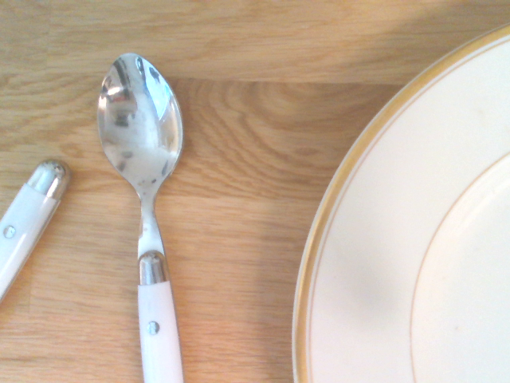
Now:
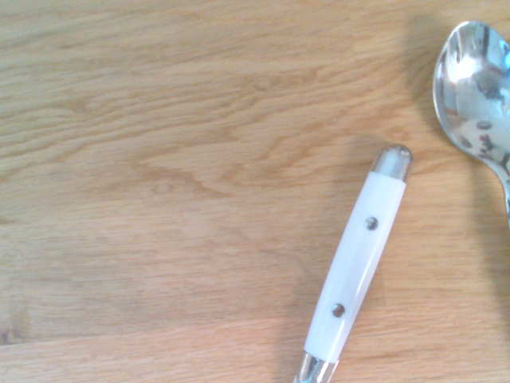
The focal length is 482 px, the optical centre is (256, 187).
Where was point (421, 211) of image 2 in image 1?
[79, 228]
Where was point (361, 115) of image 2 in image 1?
[42, 127]
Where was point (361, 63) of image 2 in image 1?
[51, 77]
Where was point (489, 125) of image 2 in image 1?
[130, 155]
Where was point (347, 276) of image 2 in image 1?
out of view
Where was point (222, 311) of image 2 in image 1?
out of view
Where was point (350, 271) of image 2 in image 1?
out of view
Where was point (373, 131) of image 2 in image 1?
[50, 144]
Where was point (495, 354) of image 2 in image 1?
[119, 371]
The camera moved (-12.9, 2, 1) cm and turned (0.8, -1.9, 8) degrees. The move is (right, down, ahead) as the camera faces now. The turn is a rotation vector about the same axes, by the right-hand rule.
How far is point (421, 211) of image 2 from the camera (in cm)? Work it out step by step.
In image 1: (79, 228)
Lens distortion: small
Without the rotation = (79, 228) rotated by (-0.8, 1.9, -8) degrees = (104, 257)
Parallax in x = 104 - 421 = -317 px
Pixels from centre = 104 - 256 = -152 px
Depth = (focal length · move right - pixels from centre · move ahead) / parallax = (482 · (-12.9) - (-152) · 1) / (-317) = (-6217.8 - (-152)) / (-317) = -6065.8 / (-317) = 19.1 cm
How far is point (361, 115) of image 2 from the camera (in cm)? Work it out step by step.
In image 1: (42, 127)
Lens distortion: small
Without the rotation = (42, 127) rotated by (-0.8, 1.9, -8) degrees = (55, 163)
Parallax in x = 55 - 361 = -306 px
Pixels from centre = 55 - 256 = -201 px
Depth = (focal length · move right - pixels from centre · move ahead) / parallax = (482 · (-12.9) - (-201) · 1) / (-306) = (-6217.8 - (-201)) / (-306) = -6016.8 / (-306) = 19.7 cm
